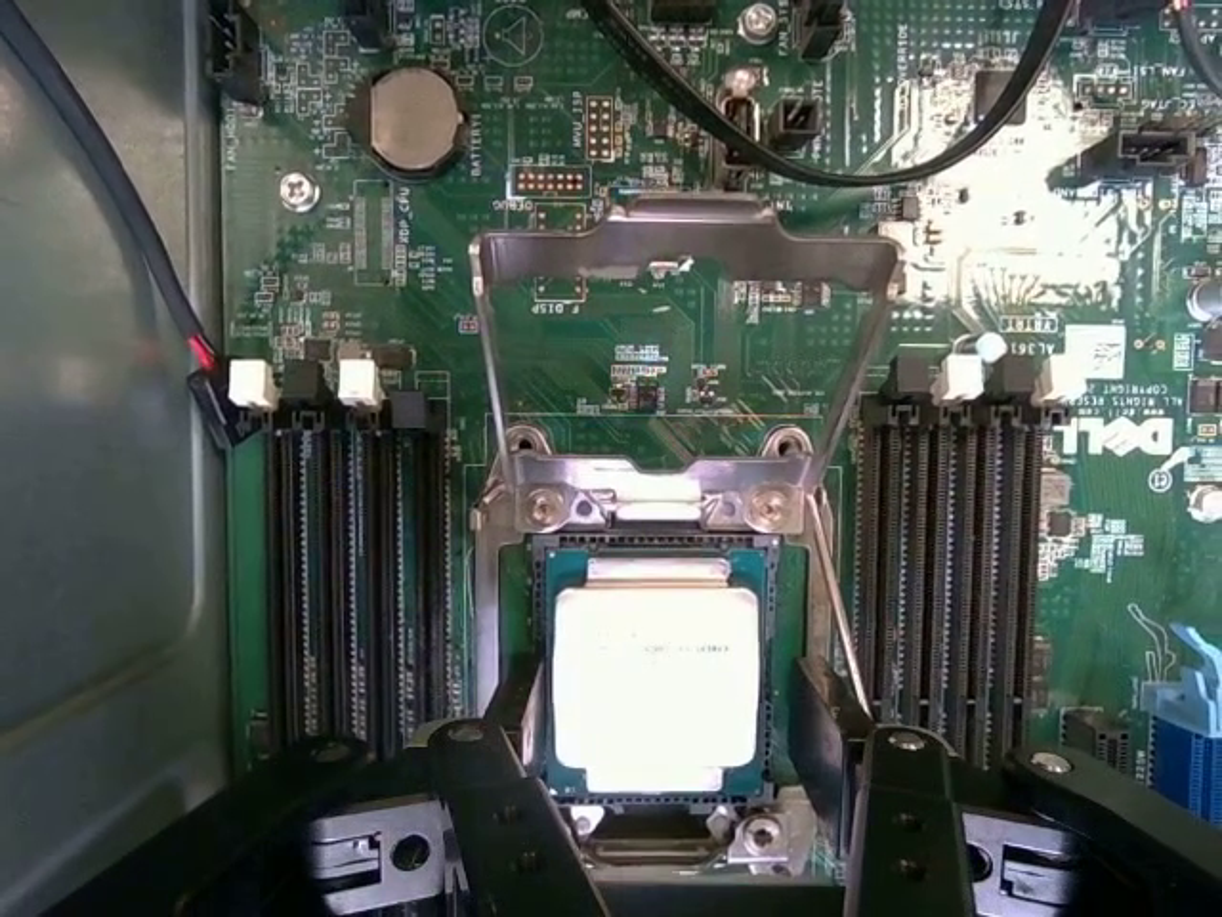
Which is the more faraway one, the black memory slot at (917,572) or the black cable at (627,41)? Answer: The black memory slot sits farther back.
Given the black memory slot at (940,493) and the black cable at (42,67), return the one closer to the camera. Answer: Going with the black cable.
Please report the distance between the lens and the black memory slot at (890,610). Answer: Approximately 15.9 cm.
